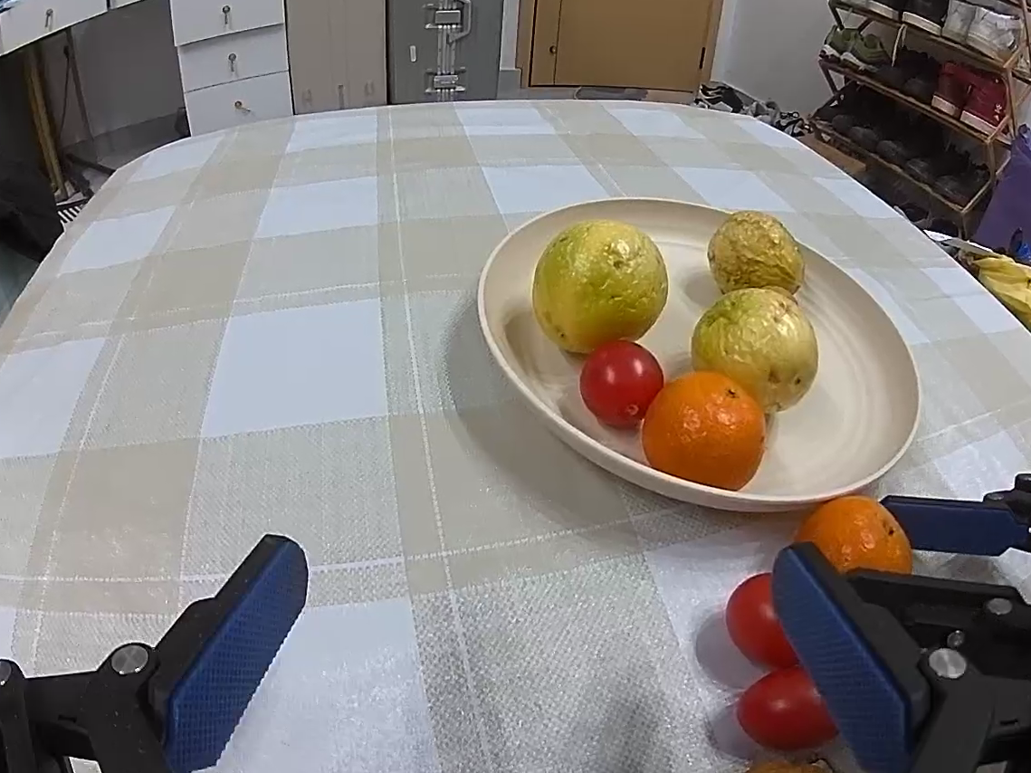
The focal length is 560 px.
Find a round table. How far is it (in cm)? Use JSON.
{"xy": [280, 355], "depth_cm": 25.5}
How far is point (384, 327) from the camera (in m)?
0.276
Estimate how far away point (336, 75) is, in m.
1.499
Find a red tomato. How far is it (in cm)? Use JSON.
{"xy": [621, 382], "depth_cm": 21.8}
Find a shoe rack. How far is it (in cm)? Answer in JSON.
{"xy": [931, 47], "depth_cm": 126.8}
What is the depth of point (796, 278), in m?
0.275
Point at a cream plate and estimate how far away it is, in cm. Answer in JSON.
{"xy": [850, 436], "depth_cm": 23.7}
